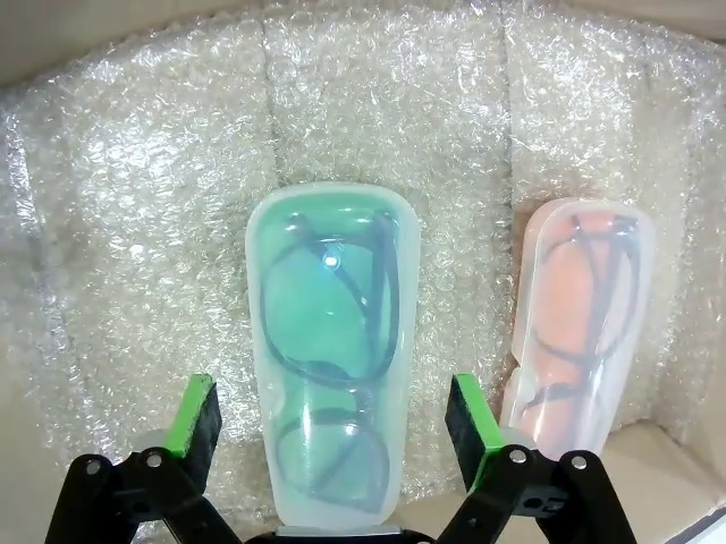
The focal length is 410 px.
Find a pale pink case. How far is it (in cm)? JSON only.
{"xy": [579, 307], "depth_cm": 15.3}
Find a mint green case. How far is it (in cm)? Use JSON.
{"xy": [330, 341], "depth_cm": 14.5}
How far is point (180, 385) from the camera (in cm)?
17.1
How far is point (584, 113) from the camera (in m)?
0.15
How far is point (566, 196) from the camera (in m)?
0.17
